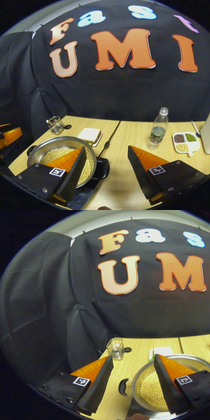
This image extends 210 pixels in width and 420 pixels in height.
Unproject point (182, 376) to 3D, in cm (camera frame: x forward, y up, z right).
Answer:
(4.2, -6.6, 6.3)

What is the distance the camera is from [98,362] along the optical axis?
0.11 meters

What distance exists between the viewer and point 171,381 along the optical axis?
1.71 inches

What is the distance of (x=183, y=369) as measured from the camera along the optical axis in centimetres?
5.3

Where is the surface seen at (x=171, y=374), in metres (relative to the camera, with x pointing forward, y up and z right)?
(0.055, -0.068, 0.058)

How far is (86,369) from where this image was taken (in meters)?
0.09

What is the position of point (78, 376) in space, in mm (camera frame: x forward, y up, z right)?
(74, -70, -33)

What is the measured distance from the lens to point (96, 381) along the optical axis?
0.07 meters

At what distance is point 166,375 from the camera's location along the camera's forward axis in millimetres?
55

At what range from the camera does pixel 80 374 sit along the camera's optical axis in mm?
78

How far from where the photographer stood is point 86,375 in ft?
0.26

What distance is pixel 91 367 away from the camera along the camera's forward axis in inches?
3.73
